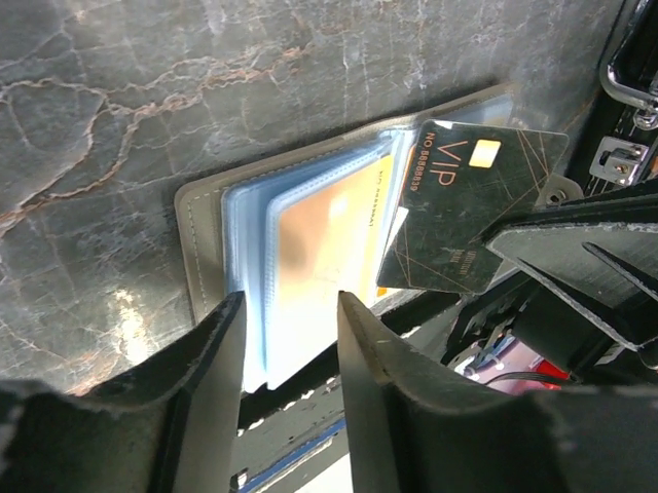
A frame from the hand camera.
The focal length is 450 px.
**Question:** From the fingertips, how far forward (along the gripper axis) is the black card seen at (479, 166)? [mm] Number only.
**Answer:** 50

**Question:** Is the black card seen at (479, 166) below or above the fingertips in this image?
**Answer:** above

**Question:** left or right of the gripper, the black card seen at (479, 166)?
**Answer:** right

